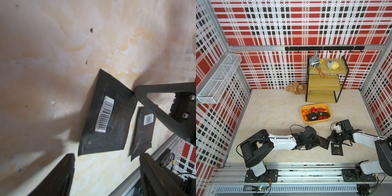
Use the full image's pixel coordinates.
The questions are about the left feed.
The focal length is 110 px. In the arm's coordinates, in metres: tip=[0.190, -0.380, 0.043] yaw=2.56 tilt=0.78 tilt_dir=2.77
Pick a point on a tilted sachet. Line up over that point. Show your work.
Tilted sachet: pixel (109, 118)
Spot straight below the gripper: (86, 140)
Offset right in the image ~ 0.032 m
Offset up in the image ~ 0.013 m
Image right, in the arm's axes = (cos(yaw), sin(yaw)) = (cos(2.56), sin(2.56)) = (-0.836, 0.549)
Image up, in the arm's axes = (-sin(yaw), cos(yaw)) = (-0.549, -0.836)
Move = offset right * image right + offset up * image up = 0.032 * (-0.836, 0.549) + 0.013 * (-0.549, -0.836) = (-0.034, 0.007) m
New position = tip + move = (0.190, -0.380) + (-0.034, 0.007) = (0.156, -0.373) m
Distance to move = sqrt((-0.034)**2 + 0.007**2) = 0.035 m
Lined up to begin with (within 0.02 m)? 0.035 >= 0.02, so no
